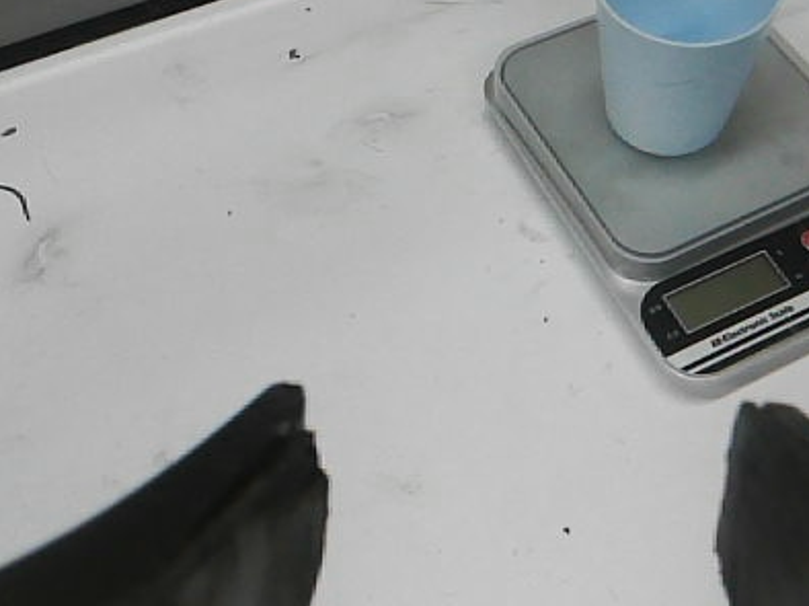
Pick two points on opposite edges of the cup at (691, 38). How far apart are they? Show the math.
Physical span ≈ 6.7 cm
Endpoints: (598, 38), (762, 38)
Span in pixels = 762 - 598 = 164 px
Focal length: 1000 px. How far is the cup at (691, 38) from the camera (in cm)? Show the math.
Distance from the camera = focal length · physical span / span in pixels = 1000 · 6.7 / 164 = 40.9 cm
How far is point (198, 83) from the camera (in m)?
0.537
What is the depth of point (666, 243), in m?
0.435
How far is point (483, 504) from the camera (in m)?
0.403
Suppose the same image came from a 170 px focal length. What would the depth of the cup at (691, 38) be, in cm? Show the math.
Distance from the camera = focal length · physical span / span in pixels = 170 · 6.7 / 164 = 6.9 cm
